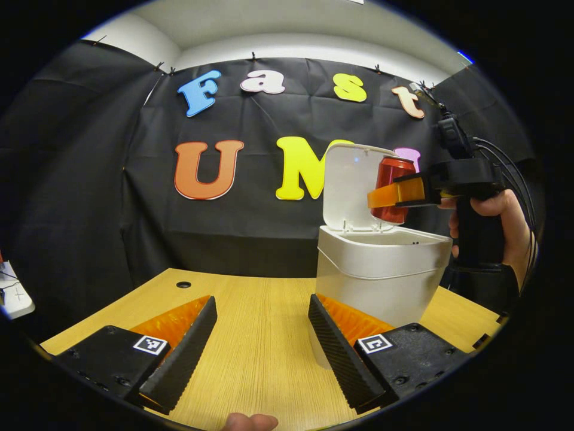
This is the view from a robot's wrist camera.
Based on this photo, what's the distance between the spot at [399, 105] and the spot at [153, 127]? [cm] 126.3 cm
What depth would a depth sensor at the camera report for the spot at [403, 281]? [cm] 20.8 cm
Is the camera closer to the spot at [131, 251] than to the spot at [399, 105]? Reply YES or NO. YES
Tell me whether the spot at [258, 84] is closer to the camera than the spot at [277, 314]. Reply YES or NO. NO
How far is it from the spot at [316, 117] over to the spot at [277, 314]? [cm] 85.8 cm
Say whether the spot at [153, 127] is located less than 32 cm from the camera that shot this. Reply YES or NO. NO
